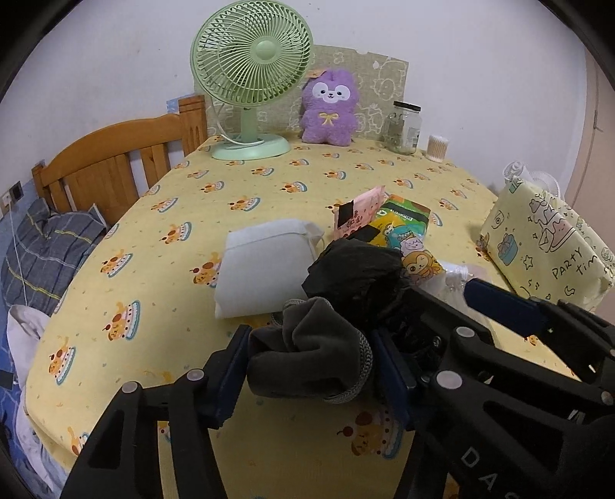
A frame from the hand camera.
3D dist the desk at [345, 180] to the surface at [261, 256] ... 235 millimetres.
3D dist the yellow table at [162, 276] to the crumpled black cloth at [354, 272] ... 160 millimetres.
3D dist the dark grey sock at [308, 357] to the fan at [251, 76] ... 391 millimetres.
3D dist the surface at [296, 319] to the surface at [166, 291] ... 127 millimetres.
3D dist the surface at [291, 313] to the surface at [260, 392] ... 39 millimetres.
